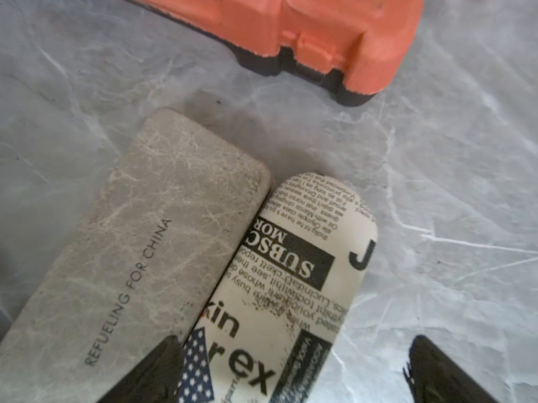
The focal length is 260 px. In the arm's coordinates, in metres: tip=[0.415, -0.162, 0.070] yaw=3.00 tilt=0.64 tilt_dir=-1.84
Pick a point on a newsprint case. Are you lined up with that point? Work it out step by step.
Newsprint case: at (287, 265)
Spot straight below the gripper: (291, 337)
Gap right in the image ≈ -0.002 m
Gap up in the image ≈ 0.029 m
Image right, in the arm's axes = (cos(yaw), sin(yaw)) = (cos(3.00), sin(3.00)) = (-0.990, 0.141)
Image up, in the arm's axes = (-sin(yaw), cos(yaw)) = (-0.141, -0.990)
Move = gap right × image right + gap up × image up = -0.002 × (-0.990, 0.141) + 0.029 × (-0.141, -0.990) = (-0.002, -0.029) m
Goal = tip + move = (0.415, -0.162) + (-0.002, -0.029) = (0.413, -0.191) m
Length of the move = √((-0.002)² + (-0.029)²) = 0.029 m
Lined up (within 0.02 m)? 0.029 ≥ 0.02, so no
